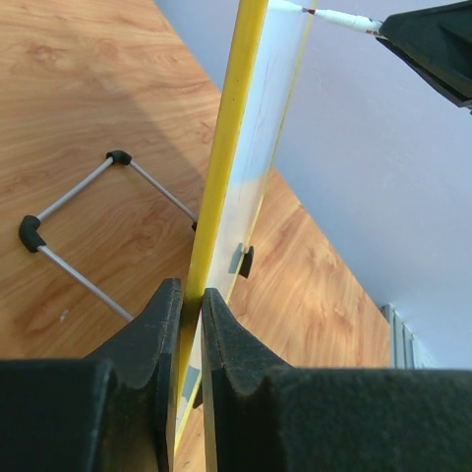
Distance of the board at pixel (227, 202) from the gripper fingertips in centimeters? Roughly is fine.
4cm.
